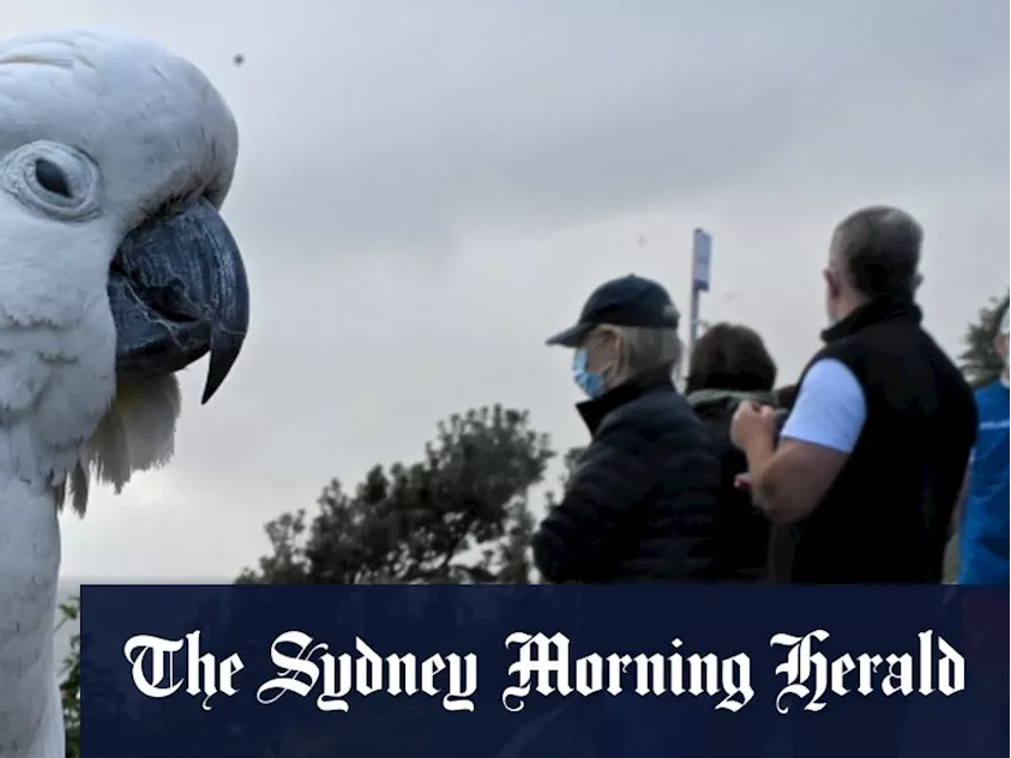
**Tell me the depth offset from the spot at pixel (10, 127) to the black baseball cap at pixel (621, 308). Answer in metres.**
1.75

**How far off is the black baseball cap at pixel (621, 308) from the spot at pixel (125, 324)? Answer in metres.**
1.90

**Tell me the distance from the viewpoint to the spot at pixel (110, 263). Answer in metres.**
3.02

